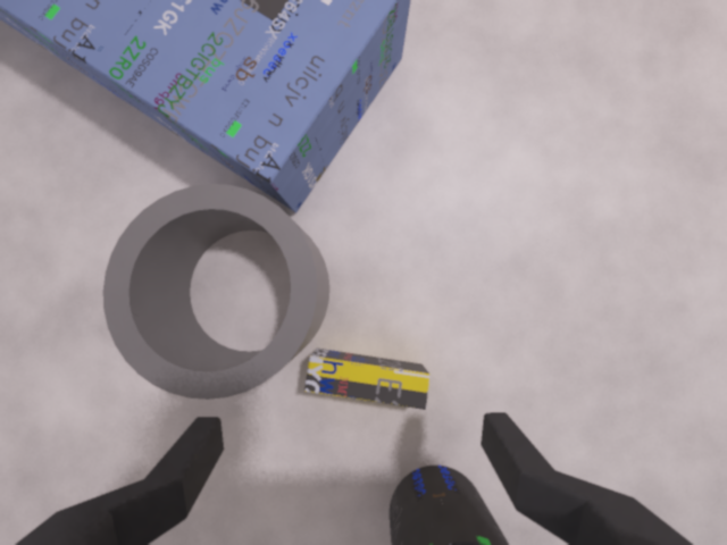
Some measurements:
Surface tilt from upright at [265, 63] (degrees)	90
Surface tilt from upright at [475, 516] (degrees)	1
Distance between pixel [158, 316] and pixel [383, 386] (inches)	5
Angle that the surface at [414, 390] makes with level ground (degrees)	0
